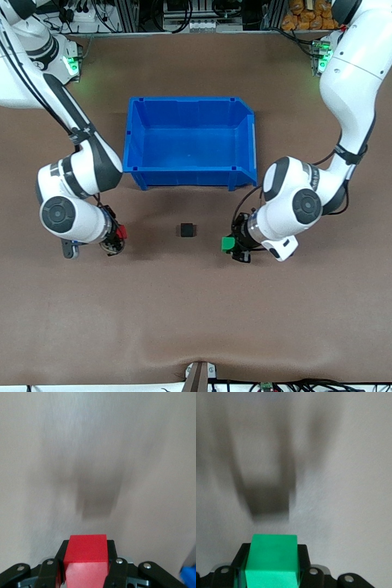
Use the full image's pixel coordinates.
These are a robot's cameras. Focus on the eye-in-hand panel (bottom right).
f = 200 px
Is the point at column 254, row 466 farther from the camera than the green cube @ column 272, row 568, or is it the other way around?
the point at column 254, row 466
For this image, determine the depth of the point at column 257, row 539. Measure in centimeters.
15.0 cm
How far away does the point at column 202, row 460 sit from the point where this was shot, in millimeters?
161 mm
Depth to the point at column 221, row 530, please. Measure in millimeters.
204 mm
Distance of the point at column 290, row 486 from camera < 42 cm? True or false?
true
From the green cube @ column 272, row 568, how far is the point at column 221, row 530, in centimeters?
9.7 cm
